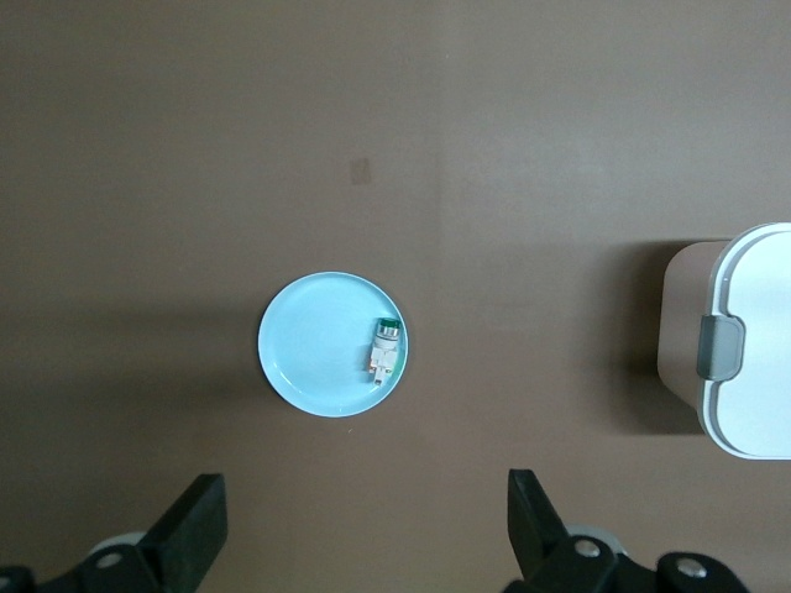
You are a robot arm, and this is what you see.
By how much should the gripper move forward to bring its tips level with the blue plate @ (319, 321) (cm)? -> 43.8 centimeters
Is the target, the blue plate @ (319, 321), left or right of where the fingers are? -> left
